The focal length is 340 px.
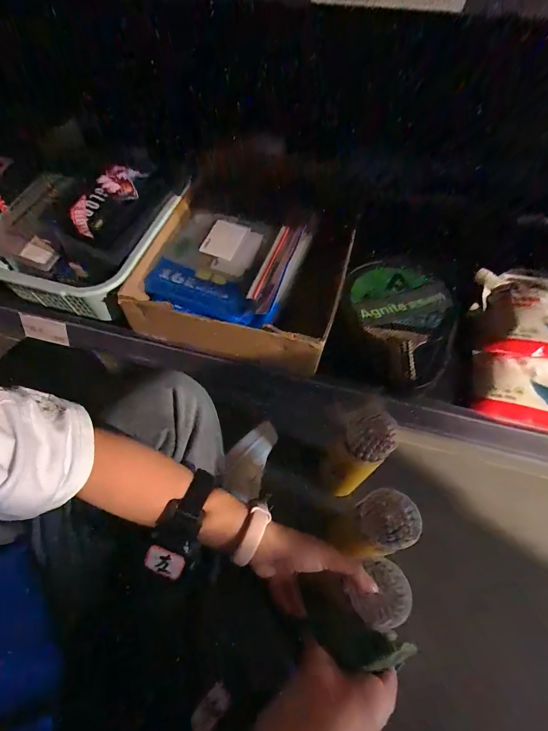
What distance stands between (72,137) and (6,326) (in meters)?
0.331

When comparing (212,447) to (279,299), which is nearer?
(212,447)

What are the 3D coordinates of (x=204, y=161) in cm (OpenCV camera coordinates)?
(-11.1, -29.1, 54.2)

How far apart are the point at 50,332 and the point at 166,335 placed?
9.31 inches

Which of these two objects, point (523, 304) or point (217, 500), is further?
point (523, 304)

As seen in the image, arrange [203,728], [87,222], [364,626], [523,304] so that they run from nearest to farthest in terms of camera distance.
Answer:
[203,728]
[364,626]
[87,222]
[523,304]

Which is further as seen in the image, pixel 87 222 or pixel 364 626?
pixel 87 222

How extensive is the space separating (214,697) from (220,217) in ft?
2.165

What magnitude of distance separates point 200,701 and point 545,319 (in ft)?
1.993

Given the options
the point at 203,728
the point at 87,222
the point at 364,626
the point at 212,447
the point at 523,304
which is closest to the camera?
the point at 203,728

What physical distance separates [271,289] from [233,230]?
0.154 m

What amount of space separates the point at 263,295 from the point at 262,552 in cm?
35.1

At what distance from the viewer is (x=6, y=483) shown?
0.674 ft

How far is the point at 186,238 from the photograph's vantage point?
57.2 cm

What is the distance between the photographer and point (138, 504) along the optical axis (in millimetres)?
283

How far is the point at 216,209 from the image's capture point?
64.9 centimetres

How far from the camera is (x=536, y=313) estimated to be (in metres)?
0.528

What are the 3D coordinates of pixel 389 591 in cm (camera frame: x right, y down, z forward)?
(11.0, 22.3, 31.3)

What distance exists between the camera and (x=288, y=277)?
52.4 centimetres

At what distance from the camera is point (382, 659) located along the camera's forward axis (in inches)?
10.70

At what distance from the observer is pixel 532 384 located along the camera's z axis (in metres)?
0.481

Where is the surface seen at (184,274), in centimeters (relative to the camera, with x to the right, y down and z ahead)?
(-14.6, -13.2, 53.4)

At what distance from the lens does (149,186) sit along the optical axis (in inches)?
21.86
